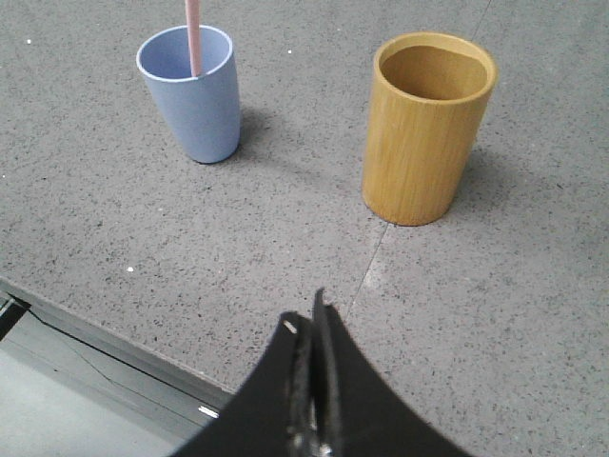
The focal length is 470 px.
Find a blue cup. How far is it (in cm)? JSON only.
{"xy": [200, 107], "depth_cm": 38.4}
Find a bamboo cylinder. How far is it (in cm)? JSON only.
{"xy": [434, 80], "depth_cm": 36.4}
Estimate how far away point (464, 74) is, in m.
0.34
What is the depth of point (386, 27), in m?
0.58
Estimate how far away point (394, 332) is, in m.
0.34
